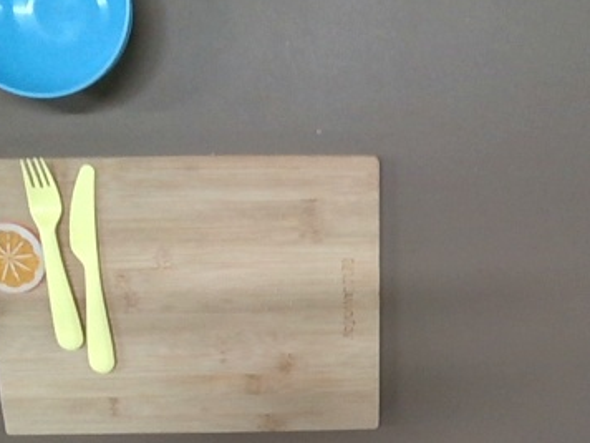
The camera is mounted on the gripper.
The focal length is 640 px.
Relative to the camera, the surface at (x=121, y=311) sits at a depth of 55.1 cm.
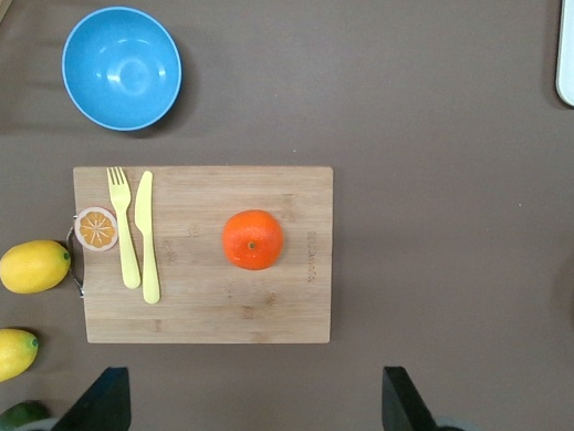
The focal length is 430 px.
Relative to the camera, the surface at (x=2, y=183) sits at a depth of 55.0 cm.
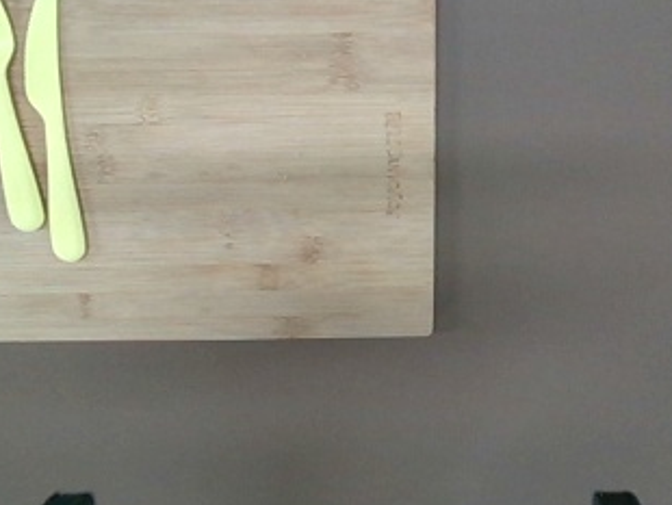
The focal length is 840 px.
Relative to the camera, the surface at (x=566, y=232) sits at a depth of 55.9 cm.
